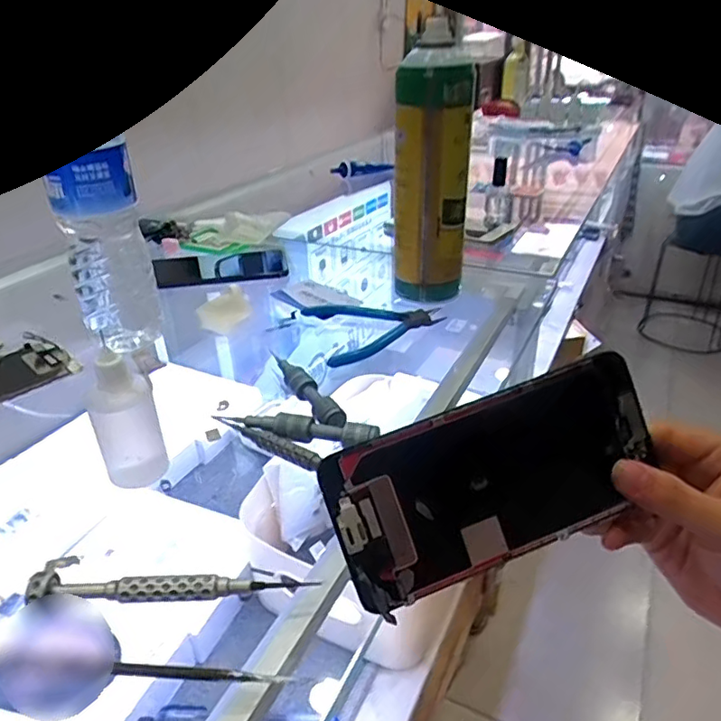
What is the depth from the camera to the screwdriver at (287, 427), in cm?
35.8
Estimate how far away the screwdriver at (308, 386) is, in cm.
39.6
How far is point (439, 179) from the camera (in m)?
0.47
